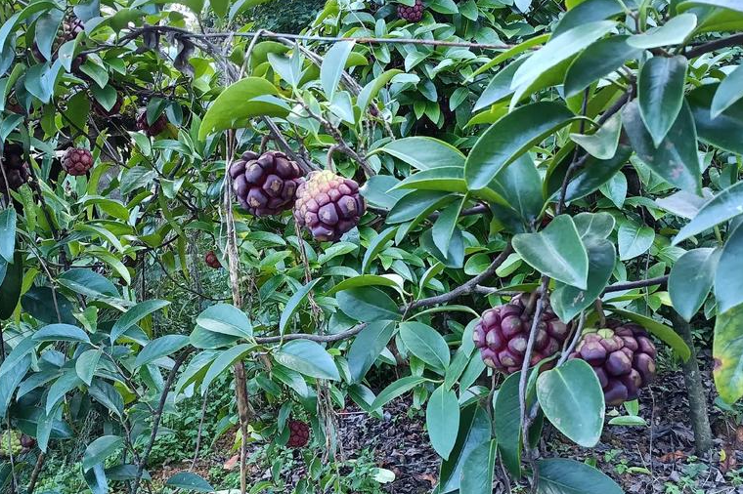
The breadth of the dark red fruit located at (514, 335) is about 9.0 centimetres.
As far as I can tell, the large oval leaf located at (579, 485) is 68.4 centimetres from the camera.
The actual distance between the large oval leaf located at (579, 485) and the dark red fruit located at (514, 335) is close to 15.7 centimetres.
